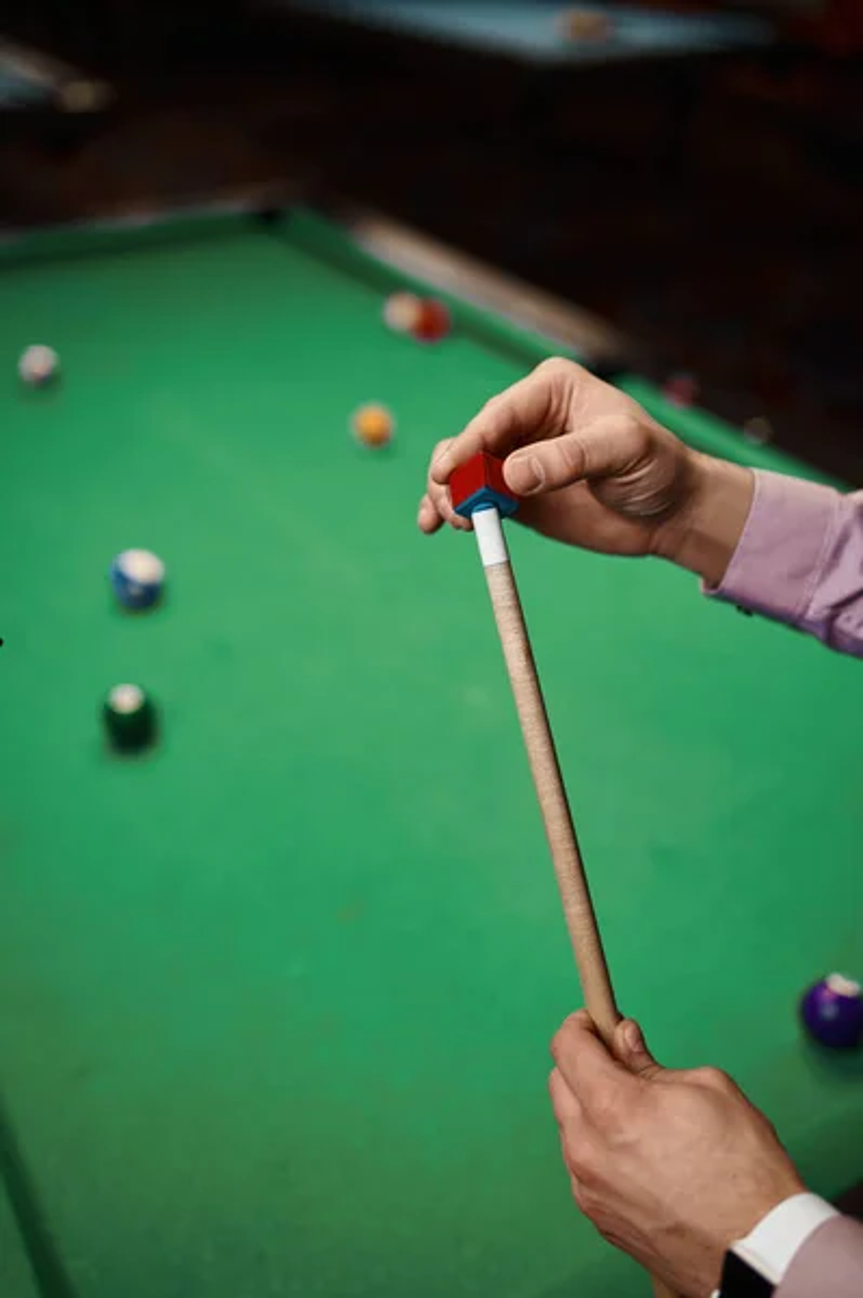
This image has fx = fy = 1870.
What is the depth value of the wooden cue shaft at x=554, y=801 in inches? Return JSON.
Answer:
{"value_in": 29.7}
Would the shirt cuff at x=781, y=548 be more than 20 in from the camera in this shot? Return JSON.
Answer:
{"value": true}
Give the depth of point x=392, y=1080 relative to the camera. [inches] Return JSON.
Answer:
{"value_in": 33.1}
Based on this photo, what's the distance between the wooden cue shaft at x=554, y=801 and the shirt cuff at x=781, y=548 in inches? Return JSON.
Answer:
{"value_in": 10.9}
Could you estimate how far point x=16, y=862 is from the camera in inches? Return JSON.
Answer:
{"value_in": 36.6}
